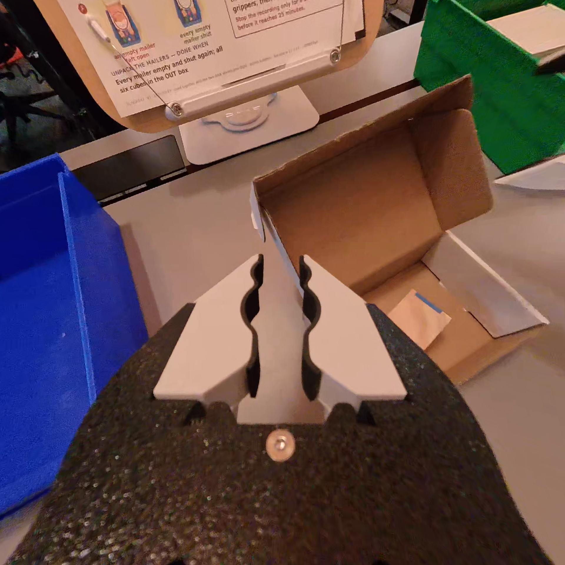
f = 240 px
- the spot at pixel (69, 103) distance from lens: 1188mm
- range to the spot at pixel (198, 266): 301mm
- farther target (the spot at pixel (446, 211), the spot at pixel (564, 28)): the spot at pixel (564, 28)
